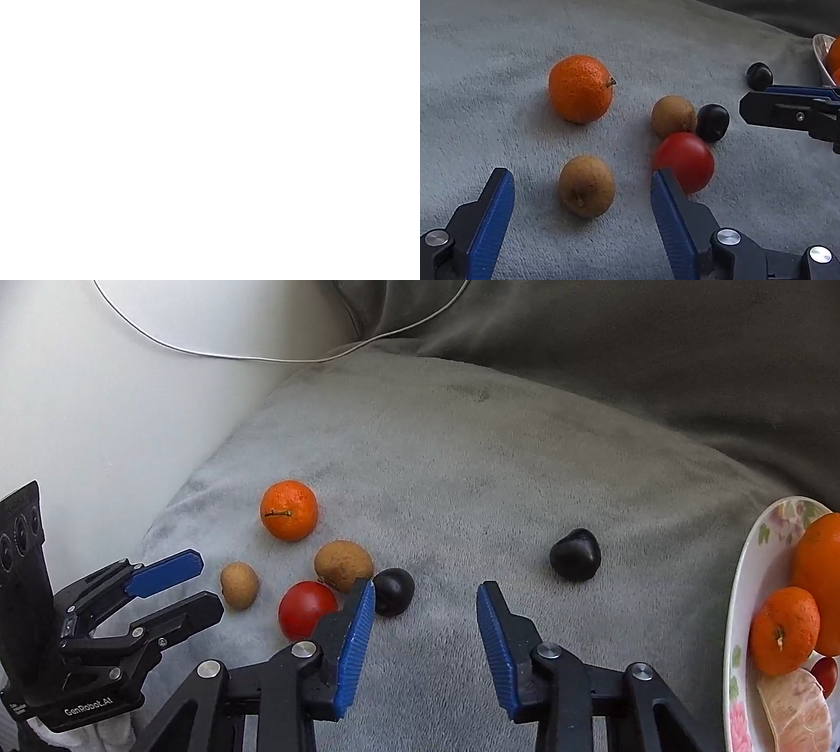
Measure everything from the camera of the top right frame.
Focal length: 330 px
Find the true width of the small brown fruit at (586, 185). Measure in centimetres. 2.6 centimeters.
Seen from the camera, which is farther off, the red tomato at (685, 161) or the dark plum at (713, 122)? The dark plum.
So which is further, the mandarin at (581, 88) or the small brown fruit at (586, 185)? The mandarin.
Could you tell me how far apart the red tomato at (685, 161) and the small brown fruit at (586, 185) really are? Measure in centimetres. 5.3 centimeters.
